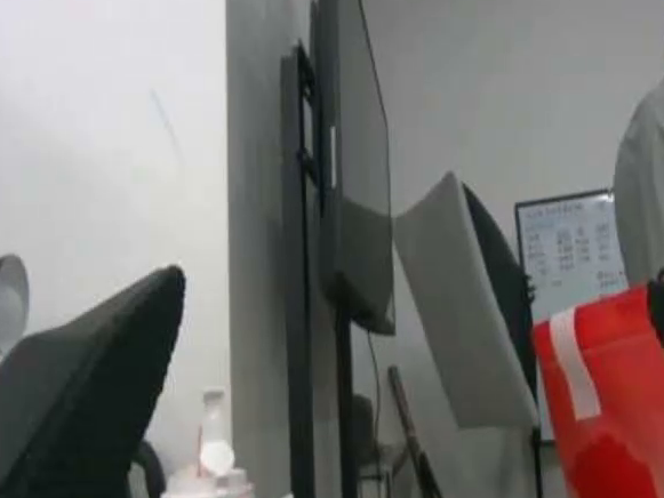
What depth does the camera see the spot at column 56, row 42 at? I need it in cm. Approx. 116 cm
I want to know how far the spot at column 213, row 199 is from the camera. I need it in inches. Approx. 41 in
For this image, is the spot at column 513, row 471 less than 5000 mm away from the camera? Yep
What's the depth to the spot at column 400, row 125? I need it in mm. Approx. 3580 mm
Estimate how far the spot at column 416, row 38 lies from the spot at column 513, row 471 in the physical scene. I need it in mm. Approx. 2121 mm
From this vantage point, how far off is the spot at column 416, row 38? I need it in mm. Approx. 3648 mm
